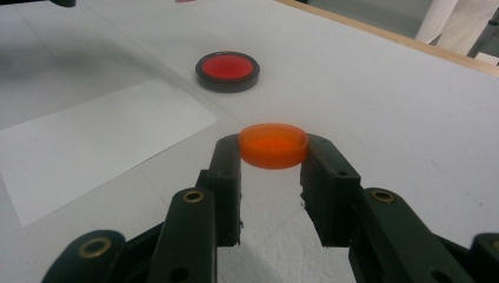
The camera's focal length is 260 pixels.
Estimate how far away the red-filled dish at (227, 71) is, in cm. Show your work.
True span ≈ 6.4 cm
Opposite edges: (197, 72), (259, 72)
Apparent span = 259 - 197 = 62 px
Depth = focal length * true span / apparent span = 260 * 6.4 / 62 = 26.8 cm
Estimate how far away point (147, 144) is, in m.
0.203
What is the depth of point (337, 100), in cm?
25.8
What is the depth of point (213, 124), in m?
0.224
